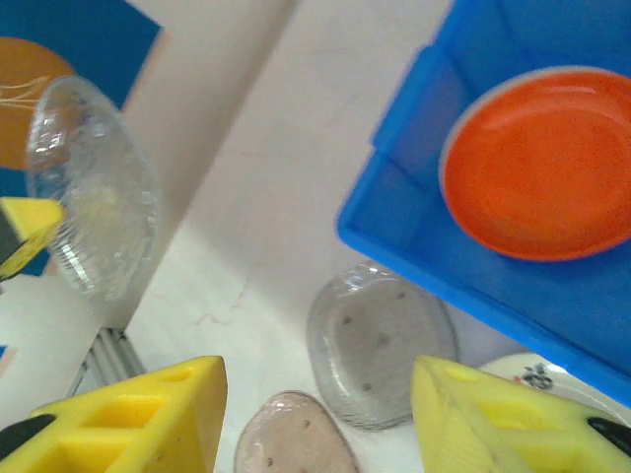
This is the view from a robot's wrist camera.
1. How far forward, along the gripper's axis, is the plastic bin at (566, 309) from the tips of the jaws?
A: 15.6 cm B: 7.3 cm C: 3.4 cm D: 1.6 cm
A
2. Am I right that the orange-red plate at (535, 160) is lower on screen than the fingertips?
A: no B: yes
A
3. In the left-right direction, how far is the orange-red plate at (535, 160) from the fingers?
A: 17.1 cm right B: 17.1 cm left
A
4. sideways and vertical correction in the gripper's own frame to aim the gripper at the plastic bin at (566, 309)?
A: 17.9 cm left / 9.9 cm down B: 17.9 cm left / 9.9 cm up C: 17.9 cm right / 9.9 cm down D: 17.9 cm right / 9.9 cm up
C
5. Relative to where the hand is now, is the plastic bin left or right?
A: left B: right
B
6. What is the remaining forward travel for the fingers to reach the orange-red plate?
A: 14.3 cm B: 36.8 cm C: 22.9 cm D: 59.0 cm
C
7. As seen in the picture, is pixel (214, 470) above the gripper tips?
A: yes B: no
B
